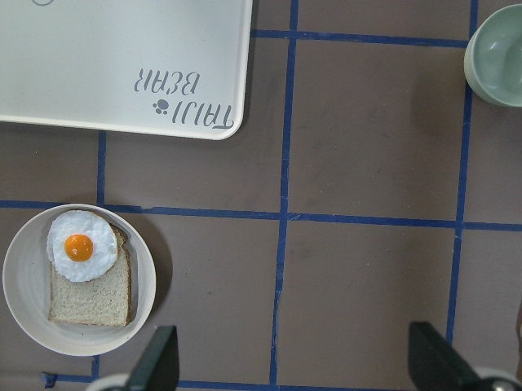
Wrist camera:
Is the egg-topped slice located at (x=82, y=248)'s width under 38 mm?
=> No
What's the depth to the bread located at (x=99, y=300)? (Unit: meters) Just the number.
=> 0.497
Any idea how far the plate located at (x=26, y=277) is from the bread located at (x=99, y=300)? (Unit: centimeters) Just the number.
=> 10.5
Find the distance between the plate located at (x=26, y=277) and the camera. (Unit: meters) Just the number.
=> 0.503
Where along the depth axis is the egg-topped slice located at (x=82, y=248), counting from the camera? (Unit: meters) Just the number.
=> 0.478
